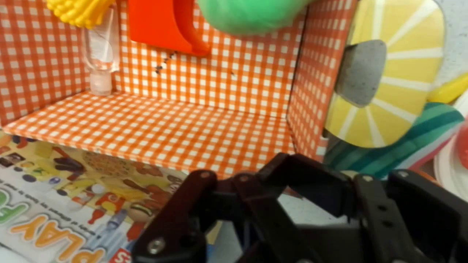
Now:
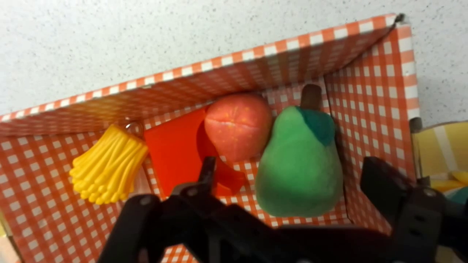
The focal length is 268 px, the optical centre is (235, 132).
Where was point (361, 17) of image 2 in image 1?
out of view
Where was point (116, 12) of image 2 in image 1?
out of view
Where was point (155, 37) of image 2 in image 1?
out of view
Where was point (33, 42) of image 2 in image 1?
out of view
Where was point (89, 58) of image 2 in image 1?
out of view
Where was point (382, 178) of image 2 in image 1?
on the gripper
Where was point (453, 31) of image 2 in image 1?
out of view
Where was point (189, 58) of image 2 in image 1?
out of view
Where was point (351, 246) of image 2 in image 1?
on the gripper
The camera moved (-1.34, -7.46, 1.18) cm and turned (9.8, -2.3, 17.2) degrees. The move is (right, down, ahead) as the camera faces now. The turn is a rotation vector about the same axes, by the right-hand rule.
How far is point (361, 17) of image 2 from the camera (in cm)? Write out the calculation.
Same point in image 1: out of view, so can't triangulate
Estimated depth ~ 20.4 cm
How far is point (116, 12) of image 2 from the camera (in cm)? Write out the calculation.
Same point in image 1: out of view, so can't triangulate
Estimated depth ~ 23.3 cm
